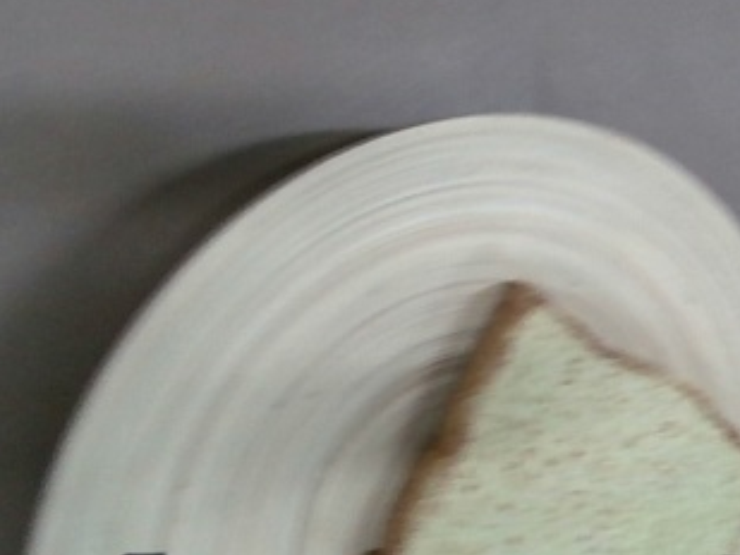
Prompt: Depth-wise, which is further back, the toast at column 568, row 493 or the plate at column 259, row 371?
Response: toast

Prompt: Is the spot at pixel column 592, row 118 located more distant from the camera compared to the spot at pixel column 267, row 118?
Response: Yes.

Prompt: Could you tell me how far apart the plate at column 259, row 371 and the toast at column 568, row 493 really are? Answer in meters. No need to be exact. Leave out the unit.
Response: 0.12

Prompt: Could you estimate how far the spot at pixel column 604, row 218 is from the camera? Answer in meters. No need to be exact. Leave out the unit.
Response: 0.33

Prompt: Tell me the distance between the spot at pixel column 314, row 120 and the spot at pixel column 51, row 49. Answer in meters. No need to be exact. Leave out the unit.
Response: 0.08

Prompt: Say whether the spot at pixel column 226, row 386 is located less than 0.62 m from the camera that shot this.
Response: Yes.

